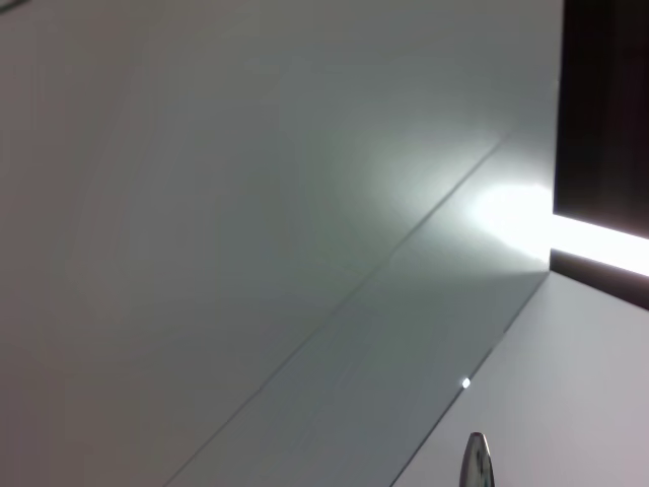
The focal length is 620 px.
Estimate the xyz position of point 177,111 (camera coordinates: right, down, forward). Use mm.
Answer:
(-99, -96, 441)

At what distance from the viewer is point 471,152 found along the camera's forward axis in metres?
0.792

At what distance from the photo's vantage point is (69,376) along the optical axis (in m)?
0.443

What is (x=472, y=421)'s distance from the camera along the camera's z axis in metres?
0.989

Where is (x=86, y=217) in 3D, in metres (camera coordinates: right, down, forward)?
(-0.154, -0.019, 0.415)

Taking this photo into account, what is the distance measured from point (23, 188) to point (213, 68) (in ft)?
0.517

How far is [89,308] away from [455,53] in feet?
1.561

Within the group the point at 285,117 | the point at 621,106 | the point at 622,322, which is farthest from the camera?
the point at 621,106

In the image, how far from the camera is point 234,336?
1.846 feet

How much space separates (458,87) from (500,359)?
0.533 meters

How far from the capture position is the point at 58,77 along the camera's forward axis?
1.219ft

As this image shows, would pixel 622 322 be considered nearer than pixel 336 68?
No

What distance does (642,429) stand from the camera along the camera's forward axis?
93.5 centimetres

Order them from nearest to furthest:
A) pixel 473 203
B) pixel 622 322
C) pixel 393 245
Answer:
pixel 393 245
pixel 473 203
pixel 622 322

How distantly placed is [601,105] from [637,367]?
1.640 m

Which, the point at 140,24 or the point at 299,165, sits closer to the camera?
the point at 140,24

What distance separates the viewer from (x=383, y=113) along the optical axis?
62.2cm

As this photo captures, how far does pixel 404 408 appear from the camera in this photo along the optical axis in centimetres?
88.5

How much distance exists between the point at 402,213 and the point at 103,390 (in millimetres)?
384

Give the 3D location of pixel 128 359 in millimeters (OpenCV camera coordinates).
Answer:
(-146, 88, 479)

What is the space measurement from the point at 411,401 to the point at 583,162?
199.7 cm

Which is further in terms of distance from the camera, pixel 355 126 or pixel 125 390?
pixel 355 126

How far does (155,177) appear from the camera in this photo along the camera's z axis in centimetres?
44.5
